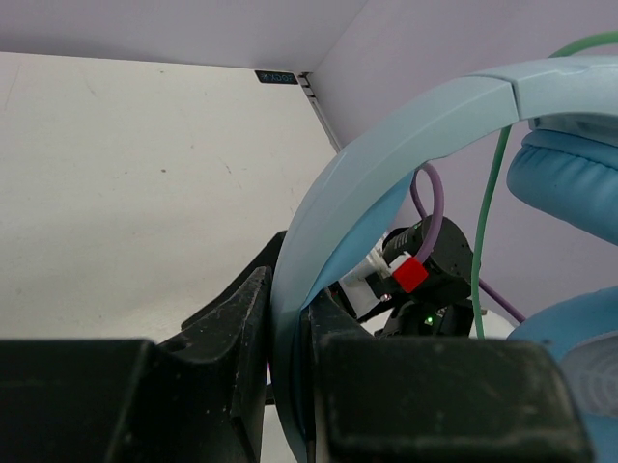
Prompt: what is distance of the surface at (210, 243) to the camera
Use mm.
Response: 577

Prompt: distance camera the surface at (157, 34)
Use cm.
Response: 62

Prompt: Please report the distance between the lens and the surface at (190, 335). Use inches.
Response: 3

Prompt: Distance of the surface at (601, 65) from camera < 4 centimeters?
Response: Nope.

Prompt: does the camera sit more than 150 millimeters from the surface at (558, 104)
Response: Nope.

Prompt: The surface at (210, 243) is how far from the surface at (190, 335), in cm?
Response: 51

